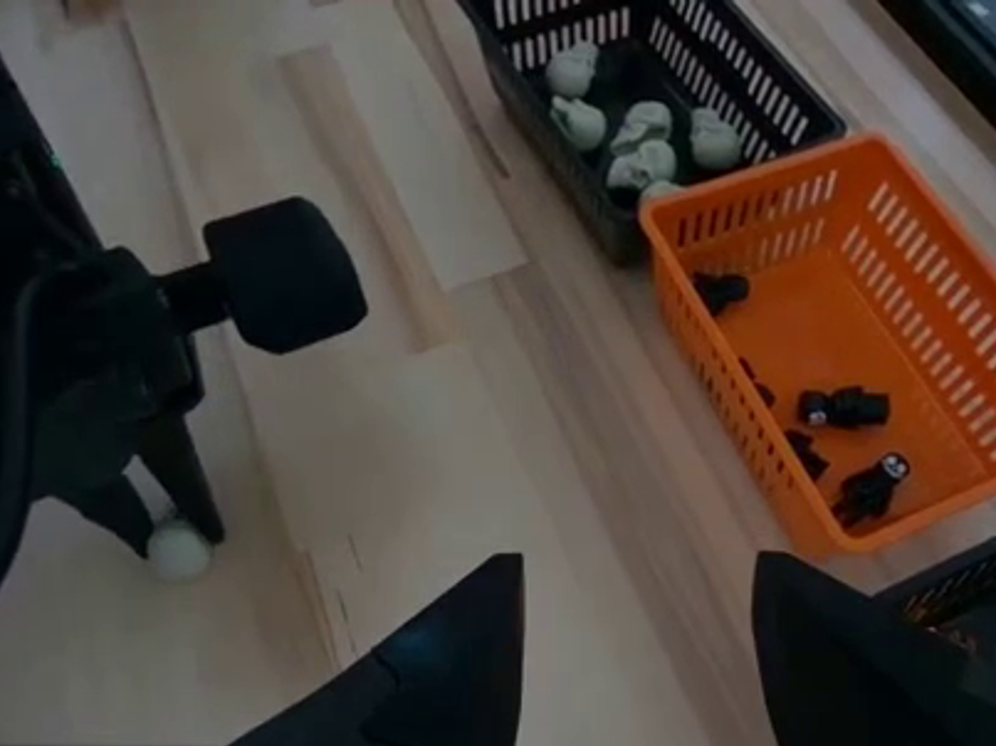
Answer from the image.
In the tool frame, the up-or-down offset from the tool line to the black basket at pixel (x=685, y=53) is 10.1 cm up.
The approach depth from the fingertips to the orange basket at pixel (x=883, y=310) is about 25.2 cm.
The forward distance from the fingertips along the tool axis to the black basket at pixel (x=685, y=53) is 34.8 cm.
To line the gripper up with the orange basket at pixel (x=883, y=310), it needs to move 13.1 cm right.
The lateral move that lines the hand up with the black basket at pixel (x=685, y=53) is 5.3 cm right.
